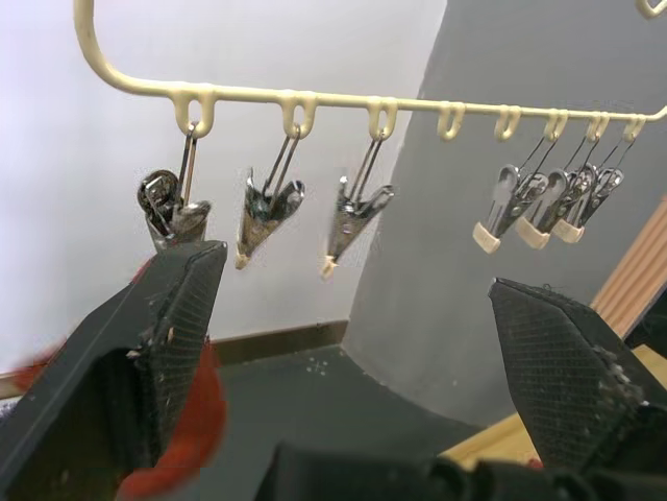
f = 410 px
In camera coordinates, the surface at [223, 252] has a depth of 104 mm.
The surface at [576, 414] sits 71 mm from the camera.
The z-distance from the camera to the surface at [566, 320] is 77 mm.
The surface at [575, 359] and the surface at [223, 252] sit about 80 mm from each other.
